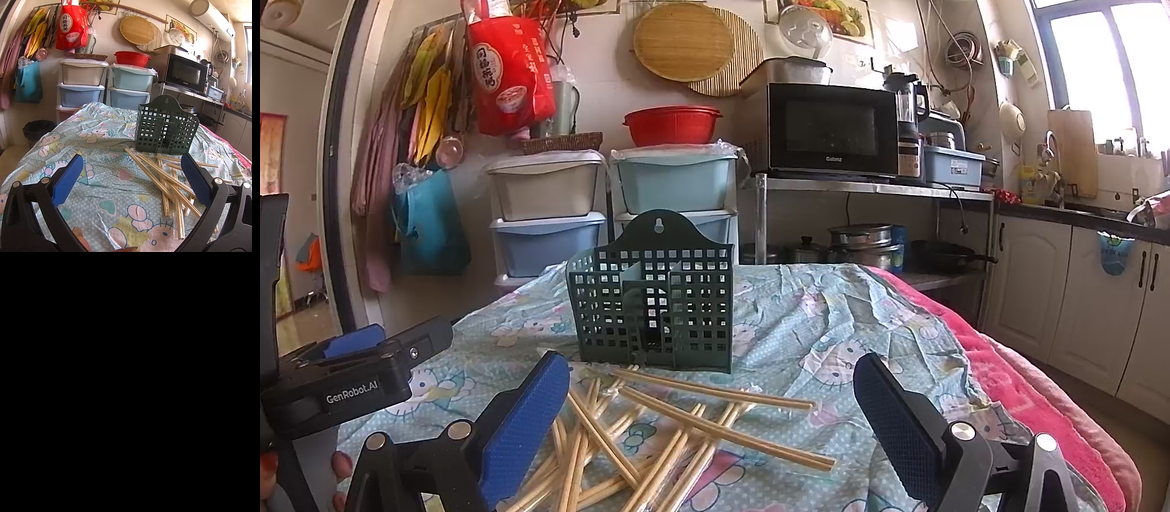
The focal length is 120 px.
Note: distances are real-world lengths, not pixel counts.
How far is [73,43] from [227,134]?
2.026m

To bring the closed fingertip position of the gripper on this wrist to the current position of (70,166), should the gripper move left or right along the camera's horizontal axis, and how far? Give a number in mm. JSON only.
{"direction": "left", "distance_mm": 49}

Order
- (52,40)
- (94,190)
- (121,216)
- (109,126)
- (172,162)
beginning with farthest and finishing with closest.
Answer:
(52,40)
(109,126)
(172,162)
(94,190)
(121,216)

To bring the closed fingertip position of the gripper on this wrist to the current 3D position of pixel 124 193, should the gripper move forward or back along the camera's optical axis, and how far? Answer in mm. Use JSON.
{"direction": "forward", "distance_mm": 54}

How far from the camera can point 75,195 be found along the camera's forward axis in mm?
162

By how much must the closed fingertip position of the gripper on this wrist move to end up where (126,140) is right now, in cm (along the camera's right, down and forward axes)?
(-0.3, 1.3, 24.0)

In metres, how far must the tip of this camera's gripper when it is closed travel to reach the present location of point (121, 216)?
0.103

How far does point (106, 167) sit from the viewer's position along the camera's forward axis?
24.2 cm

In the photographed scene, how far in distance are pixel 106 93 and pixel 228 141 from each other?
164.5cm

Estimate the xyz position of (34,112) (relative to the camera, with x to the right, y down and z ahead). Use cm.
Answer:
(-88.7, -12.6, 90.8)

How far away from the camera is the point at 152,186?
20.6 cm

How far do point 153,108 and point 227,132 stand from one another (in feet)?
5.148

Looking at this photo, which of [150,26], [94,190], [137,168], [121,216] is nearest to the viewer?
[121,216]

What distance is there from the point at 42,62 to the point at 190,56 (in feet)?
5.593

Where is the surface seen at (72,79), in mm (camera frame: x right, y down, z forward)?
(-357, -312, 702)

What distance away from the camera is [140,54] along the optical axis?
755 millimetres

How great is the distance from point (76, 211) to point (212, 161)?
387mm

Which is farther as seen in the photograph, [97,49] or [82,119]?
[97,49]

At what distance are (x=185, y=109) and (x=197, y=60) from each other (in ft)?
2.998

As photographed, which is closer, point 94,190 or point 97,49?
point 94,190

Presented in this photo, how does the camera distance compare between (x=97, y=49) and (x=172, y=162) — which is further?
(x=97, y=49)

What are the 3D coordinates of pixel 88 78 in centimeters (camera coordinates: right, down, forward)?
(-25.4, -31.8, 73.2)

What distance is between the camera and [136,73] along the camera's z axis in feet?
2.490

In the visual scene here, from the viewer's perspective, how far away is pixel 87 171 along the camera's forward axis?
220mm

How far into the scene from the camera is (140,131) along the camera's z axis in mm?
305

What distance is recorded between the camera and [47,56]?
76.1 cm

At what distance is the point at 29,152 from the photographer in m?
0.228
